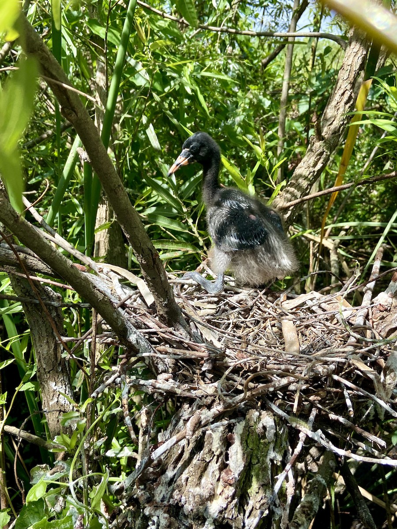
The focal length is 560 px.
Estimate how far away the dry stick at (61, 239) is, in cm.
51.6
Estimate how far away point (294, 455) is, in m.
0.469
